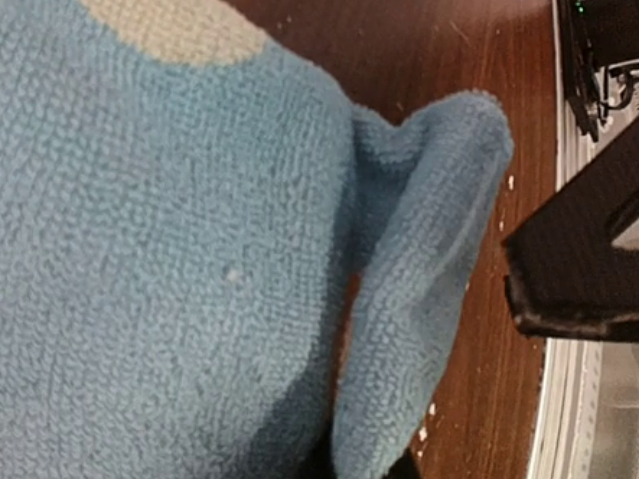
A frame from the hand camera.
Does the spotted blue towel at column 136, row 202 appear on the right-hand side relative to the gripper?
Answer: No.
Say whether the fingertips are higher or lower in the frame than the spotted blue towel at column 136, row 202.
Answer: Lower.
